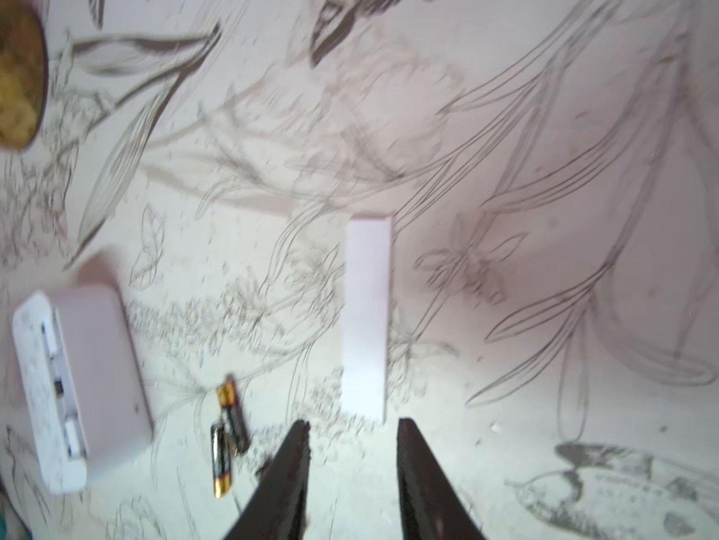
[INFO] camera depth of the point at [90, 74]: 25 cm
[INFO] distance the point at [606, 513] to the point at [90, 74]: 43 cm
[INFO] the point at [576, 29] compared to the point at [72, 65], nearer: the point at [576, 29]
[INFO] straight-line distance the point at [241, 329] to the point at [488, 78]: 19 cm
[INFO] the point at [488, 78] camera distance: 13 cm
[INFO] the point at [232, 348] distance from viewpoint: 20 cm
